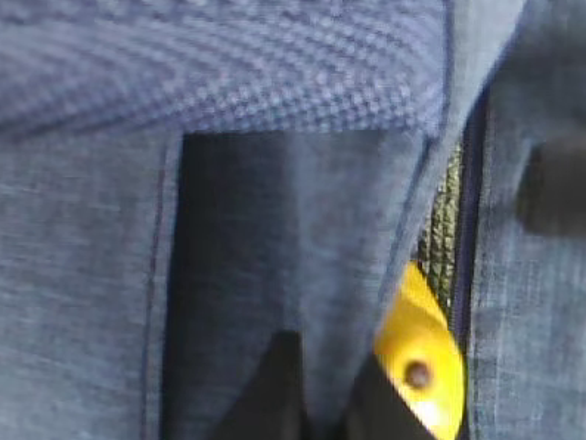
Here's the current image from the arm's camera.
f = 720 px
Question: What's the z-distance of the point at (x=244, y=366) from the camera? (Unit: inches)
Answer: About 5.2 inches.

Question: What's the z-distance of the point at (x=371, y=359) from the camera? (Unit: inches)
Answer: About 4.2 inches.

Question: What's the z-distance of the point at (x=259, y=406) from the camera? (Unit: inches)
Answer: About 3.6 inches.

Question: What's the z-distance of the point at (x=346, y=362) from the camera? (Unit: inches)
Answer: About 4.1 inches.

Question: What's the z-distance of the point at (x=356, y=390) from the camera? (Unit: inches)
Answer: About 3.8 inches.

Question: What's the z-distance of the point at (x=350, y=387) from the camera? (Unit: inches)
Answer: About 3.9 inches.

